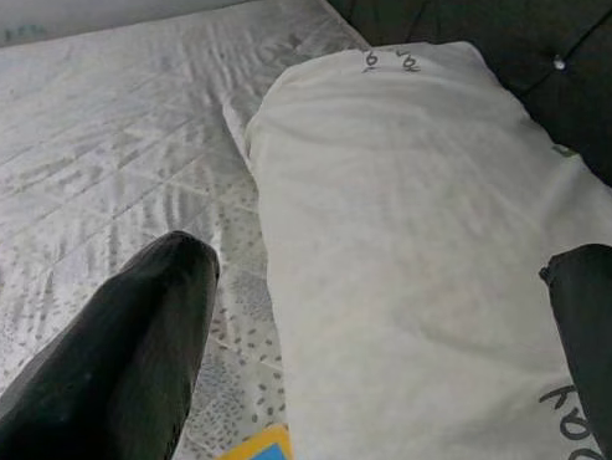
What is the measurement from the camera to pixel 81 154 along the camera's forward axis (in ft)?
2.888

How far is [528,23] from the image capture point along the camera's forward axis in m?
0.569

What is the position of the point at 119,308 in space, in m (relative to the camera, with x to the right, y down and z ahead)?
(-0.025, 0.011, 0.071)

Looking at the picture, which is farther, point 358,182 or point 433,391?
point 358,182

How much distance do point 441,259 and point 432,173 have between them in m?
0.094

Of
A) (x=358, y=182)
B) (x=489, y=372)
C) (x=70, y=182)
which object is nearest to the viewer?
(x=489, y=372)

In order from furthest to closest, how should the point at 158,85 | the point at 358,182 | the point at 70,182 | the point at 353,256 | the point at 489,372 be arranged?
the point at 158,85, the point at 70,182, the point at 358,182, the point at 353,256, the point at 489,372

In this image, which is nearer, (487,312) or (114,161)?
(487,312)

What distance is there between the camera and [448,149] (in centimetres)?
44.8

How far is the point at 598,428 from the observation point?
83 mm

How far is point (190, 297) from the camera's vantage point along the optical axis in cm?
8.7

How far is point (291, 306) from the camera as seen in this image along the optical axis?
1.442 feet

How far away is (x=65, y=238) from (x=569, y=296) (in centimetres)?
73.1

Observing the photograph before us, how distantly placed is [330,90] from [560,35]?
0.258 m

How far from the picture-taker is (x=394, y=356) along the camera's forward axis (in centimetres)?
34.3

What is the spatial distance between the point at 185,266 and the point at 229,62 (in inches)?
42.02

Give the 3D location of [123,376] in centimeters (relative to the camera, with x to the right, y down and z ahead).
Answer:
(-2.2, 1.8, 6.3)

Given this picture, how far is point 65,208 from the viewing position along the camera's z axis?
77.1cm

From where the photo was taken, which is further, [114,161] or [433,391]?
[114,161]

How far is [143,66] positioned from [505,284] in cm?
100.3

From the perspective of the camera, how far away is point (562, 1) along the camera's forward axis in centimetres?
50.6

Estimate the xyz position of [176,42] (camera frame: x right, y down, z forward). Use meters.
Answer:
(-0.298, -0.435, 1.205)

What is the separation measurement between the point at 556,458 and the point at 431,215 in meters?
0.191
